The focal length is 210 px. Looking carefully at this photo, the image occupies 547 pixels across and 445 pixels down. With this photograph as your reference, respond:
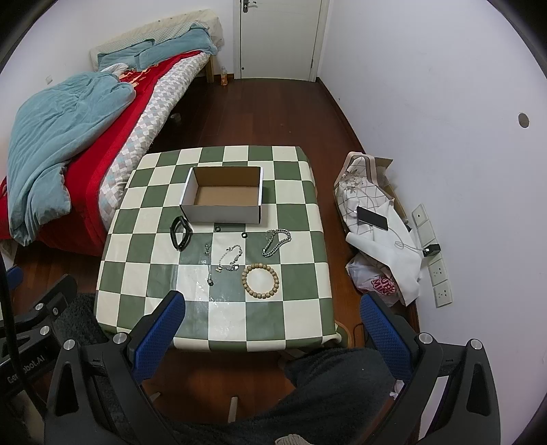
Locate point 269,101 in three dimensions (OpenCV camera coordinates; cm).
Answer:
(-2.5, -119.5, 166.6)

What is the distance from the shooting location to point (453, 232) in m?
0.576

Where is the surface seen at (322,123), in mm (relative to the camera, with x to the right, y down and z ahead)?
(414, -899, 1539)

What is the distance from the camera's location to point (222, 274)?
0.441 meters

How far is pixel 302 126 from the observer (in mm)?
1484

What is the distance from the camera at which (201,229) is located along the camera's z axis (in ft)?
1.606

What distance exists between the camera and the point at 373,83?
96.6cm

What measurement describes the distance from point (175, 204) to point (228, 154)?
230mm

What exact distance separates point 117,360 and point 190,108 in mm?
2053

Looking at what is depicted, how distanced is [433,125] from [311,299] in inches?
33.59

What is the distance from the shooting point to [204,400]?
2.040ft

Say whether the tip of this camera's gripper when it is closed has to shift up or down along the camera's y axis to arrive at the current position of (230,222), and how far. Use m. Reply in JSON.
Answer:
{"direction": "up", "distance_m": 0.061}

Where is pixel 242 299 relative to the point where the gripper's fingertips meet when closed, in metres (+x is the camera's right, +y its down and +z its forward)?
(-0.062, 0.100, 0.288)

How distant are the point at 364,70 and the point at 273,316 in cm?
155.6

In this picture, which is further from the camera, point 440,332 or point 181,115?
point 181,115

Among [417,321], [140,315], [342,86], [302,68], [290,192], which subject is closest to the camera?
[140,315]

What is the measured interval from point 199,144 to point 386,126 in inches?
47.39

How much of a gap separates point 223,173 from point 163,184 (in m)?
0.202

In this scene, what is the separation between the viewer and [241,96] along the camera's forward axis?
1.706 metres

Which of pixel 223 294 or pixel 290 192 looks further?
pixel 290 192

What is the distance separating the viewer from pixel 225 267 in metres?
0.446

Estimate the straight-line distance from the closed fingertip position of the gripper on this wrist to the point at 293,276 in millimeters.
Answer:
327

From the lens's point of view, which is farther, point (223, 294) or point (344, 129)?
point (344, 129)

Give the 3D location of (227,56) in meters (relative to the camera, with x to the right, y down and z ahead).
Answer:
(-0.490, -1.930, 1.670)

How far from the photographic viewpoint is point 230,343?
1.218 feet

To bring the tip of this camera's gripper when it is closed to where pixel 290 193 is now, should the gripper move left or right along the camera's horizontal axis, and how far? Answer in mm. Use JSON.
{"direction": "right", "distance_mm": 47}

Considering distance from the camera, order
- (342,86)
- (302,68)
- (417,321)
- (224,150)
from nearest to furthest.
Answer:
(224,150) → (417,321) → (342,86) → (302,68)
